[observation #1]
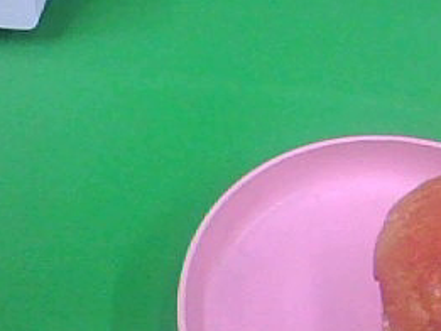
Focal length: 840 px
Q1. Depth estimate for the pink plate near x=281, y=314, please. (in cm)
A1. 40.7

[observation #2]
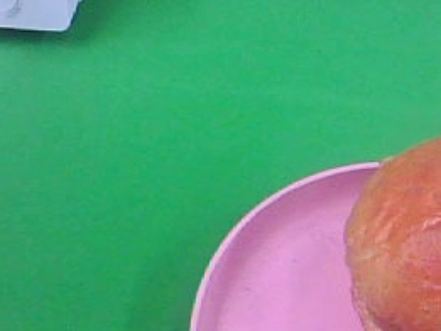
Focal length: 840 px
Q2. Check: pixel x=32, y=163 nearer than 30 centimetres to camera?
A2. no

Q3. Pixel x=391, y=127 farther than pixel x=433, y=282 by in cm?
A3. 17.1

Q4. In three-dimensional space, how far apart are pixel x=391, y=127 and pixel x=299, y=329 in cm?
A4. 15.1

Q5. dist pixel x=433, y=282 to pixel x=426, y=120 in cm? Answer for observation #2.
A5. 19.3

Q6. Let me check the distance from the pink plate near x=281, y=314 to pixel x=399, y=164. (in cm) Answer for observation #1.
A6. 11.1

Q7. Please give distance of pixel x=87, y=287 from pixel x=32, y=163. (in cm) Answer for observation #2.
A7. 9.1

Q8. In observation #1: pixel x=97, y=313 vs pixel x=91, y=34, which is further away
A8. pixel x=91, y=34

